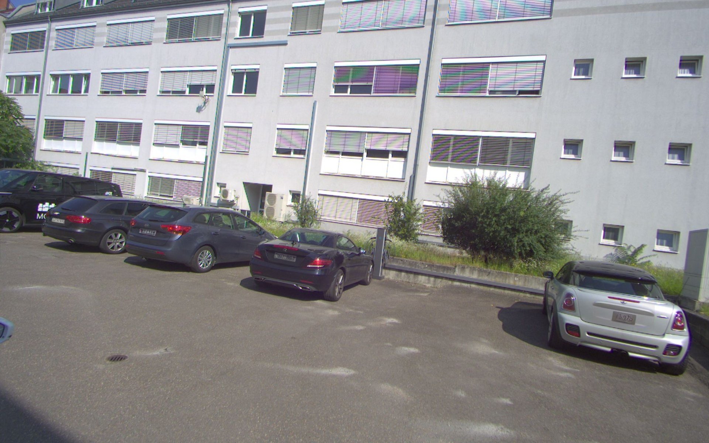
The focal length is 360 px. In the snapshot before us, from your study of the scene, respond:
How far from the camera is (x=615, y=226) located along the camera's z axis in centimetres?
1385

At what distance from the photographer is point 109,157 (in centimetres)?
2324

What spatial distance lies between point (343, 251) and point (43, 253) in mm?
7127

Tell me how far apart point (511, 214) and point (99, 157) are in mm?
25188

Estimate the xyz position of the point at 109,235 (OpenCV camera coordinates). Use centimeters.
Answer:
(-621, 11, 916)

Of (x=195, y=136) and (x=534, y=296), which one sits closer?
(x=534, y=296)

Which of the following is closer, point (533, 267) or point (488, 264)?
point (533, 267)

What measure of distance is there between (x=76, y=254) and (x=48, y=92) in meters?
24.5

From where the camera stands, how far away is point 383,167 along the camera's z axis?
17076 millimetres

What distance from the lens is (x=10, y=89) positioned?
2805 cm

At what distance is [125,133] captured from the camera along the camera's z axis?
26.0 m

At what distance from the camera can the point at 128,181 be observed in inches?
894

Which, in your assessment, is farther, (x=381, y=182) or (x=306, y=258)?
(x=381, y=182)

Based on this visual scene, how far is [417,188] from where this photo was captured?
16.4 m

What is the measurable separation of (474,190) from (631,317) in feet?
21.8

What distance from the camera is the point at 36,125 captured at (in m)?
25.9

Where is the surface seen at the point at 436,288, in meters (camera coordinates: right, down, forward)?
(2.31, 1.59, 10.46)

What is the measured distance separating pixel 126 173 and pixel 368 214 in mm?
16109

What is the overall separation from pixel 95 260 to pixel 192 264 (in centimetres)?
247

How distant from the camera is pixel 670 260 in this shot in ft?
42.9

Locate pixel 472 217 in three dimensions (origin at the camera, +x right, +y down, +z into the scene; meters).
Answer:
(3.52, -0.39, 10.99)

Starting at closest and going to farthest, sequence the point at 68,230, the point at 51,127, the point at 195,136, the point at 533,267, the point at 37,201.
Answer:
the point at 68,230 < the point at 533,267 < the point at 37,201 < the point at 195,136 < the point at 51,127

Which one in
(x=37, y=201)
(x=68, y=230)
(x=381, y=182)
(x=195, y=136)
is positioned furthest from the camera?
(x=195, y=136)
